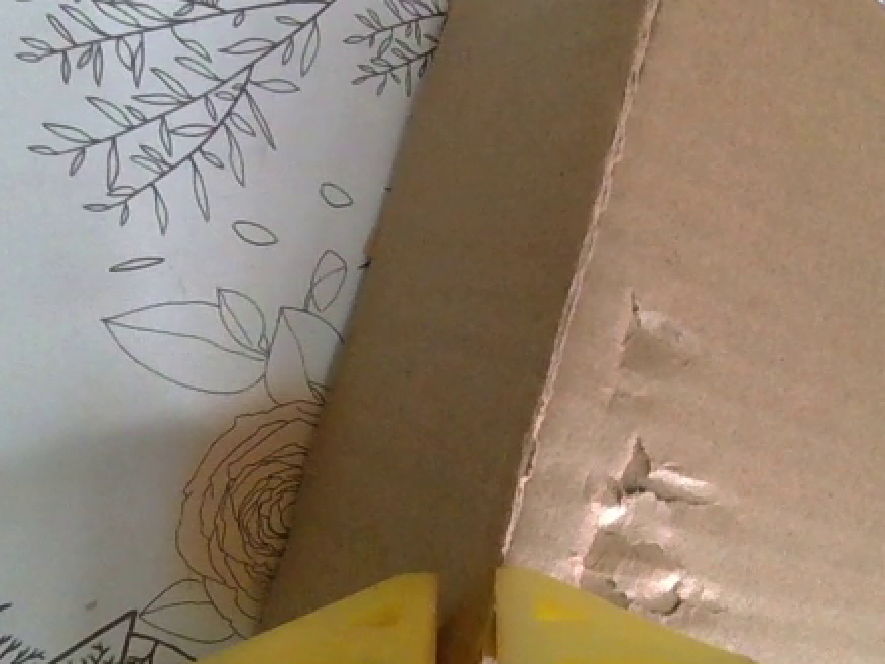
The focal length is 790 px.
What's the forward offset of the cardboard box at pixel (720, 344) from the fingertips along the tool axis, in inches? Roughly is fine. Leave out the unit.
1

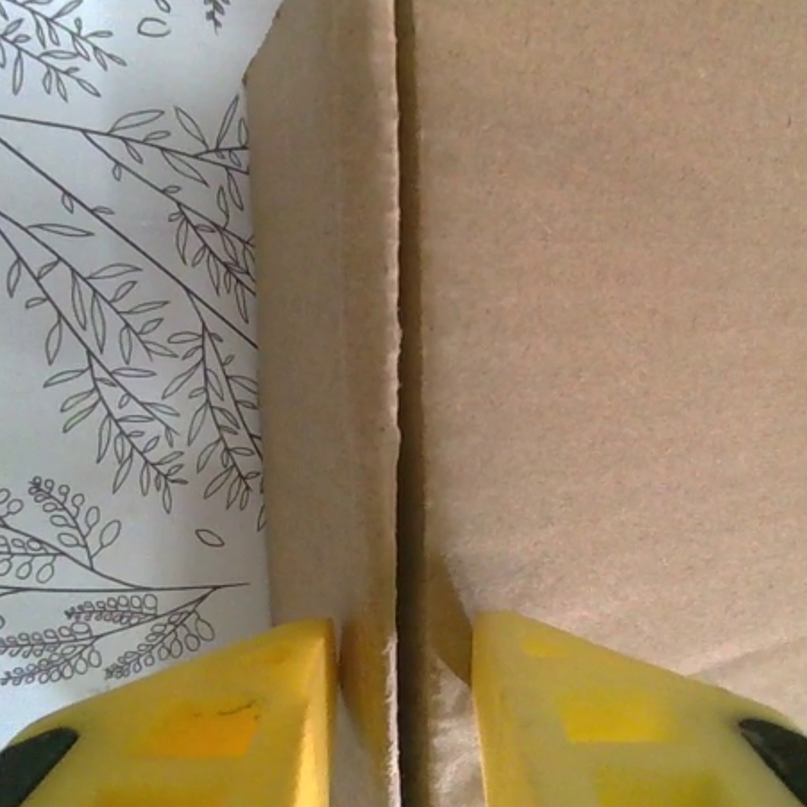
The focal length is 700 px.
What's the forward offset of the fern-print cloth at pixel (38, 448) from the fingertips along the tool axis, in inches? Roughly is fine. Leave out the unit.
1

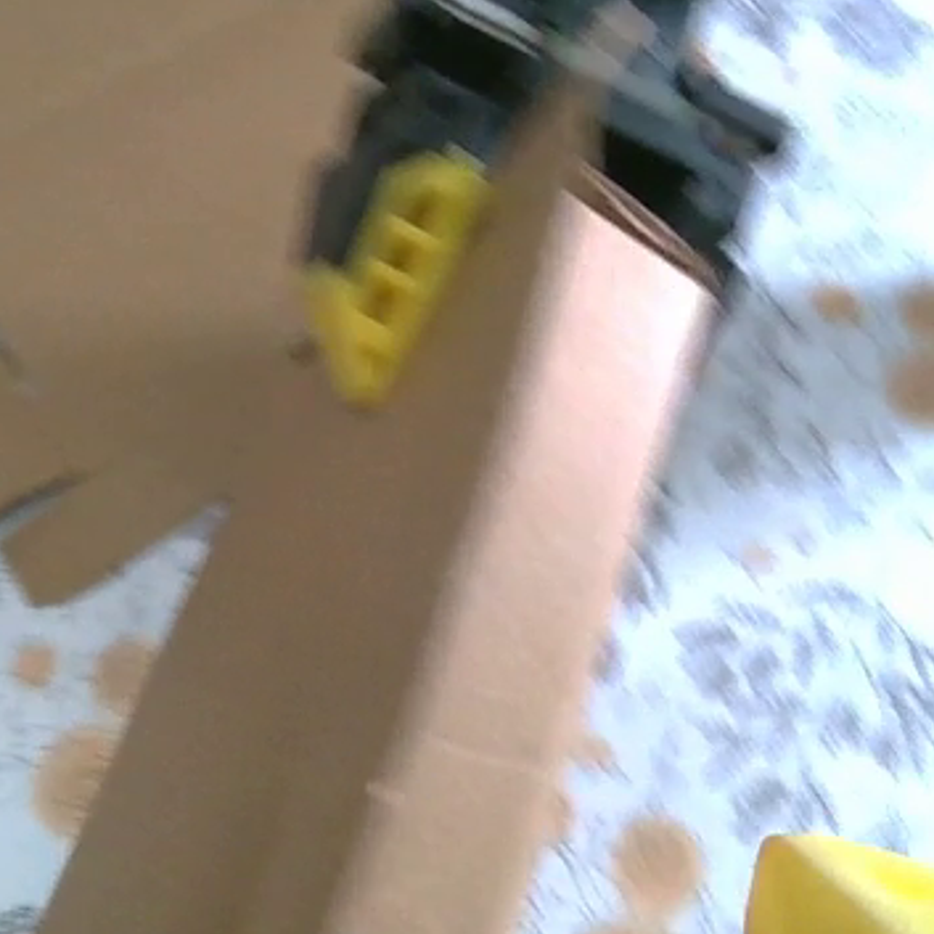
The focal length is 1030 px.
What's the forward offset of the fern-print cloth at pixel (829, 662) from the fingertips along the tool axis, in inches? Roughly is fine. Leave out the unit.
9

